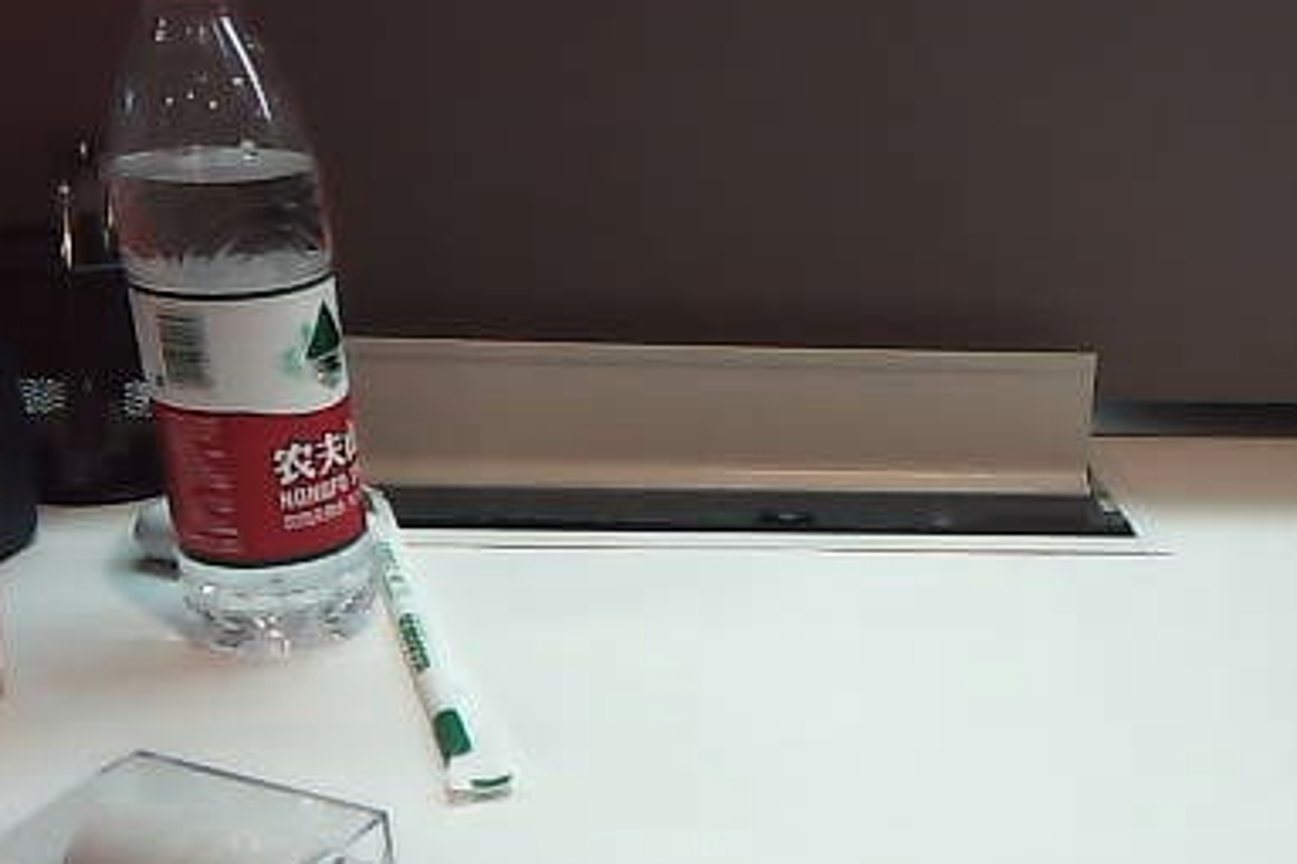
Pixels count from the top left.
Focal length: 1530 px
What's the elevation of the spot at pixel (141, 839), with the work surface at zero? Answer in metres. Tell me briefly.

It's 0.044 m up.

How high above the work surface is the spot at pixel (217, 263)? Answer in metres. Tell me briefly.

It's 0.136 m up.

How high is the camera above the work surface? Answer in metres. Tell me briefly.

The camera is at 0.241 m.

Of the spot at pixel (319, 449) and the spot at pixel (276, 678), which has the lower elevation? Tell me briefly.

It's the spot at pixel (276, 678).

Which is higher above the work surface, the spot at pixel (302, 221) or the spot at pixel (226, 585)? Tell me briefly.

It's the spot at pixel (302, 221).

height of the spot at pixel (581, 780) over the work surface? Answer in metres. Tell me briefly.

It's 0.000 m up.

